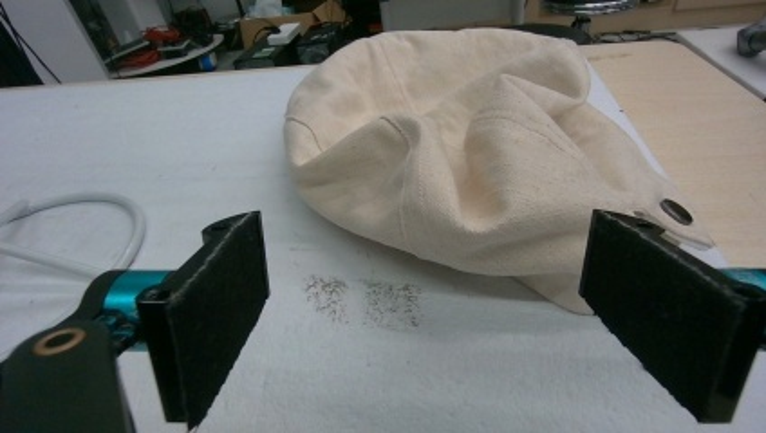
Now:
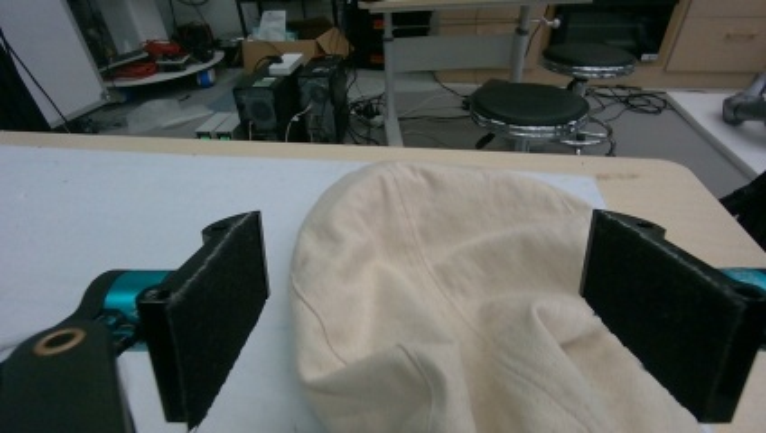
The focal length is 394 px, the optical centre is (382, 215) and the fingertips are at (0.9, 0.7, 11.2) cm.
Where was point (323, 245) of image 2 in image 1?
[315, 91]
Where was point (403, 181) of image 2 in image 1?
[389, 45]
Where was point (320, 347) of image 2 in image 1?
[311, 145]
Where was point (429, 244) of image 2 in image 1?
[416, 98]
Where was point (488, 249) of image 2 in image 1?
[471, 88]
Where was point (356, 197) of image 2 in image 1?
[344, 57]
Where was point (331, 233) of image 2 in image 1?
[321, 82]
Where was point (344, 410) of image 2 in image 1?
[335, 193]
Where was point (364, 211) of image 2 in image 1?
[352, 69]
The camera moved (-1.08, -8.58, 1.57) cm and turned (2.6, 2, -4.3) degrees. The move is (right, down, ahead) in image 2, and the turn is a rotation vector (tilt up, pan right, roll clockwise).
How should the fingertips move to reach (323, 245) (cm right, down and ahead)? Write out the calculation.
Match in image 1: (315, 91)
Lens distortion: small
Without the rotation = (315, 91) rotated by (-2.6, -2, 4.3) degrees = (311, 105)
Parallax in y = 105 - 245 = -140 px
Pixels from centre = 105 - 215 = -110 px
Depth = (focal length * move down - pixels from centre * move ahead) / parallax = (394 * (-8.58) - (-110) * 1.57) / (-140) = (-3380.52 - (-172.7)) / (-140) = -3207.82 / (-140) = 22.9 cm
Right of the camera = (x - centre x) * depth / focal length = (323 - 382) * 22.9 / 394 = -3.4 cm
Down from the camera = (y - centre y) * depth / focal length = (245 - 215) * 22.9 / 394 = 1.7 cm
Offset = (right, down, depth) - fingertips = (-3.4, 1.7, 22.9) - (0.9, 0.7, 11.2) = (-4.3, 1.0, 11.7) cm
Between the fingers? no
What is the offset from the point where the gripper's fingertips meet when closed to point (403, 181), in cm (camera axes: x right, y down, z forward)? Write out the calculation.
Match in image 1: (389, 45)
Lens distortion: small
Without the rotation = (389, 45) rotated by (-2.6, -2, 4.3) degrees = (387, 66)
Parallax in y = 66 - 181 = -115 px
Pixels from centre = 66 - 215 = -149 px
Depth = (focal length * move down - pixels from centre * move ahead) / parallax = (394 * (-8.58) - (-149) * 1.57) / (-115) = (-3380.52 - (-233.93)) / (-115) = -3146.59 / (-115) = 27.4 cm
Right of the camera = (x - centre x) * depth / focal length = (403 - 382) * 27.4 / 394 = 1.5 cm
Down from the camera = (y - centre y) * depth / focal length = (181 - 215) * 27.4 / 394 = -2.4 cm
Offset = (right, down, depth) - fingertips = (1.5, -2.4, 27.4) - (0.9, 0.7, 11.2) = (0.6, -3.1, 16.2) cm
Between the fingers? no
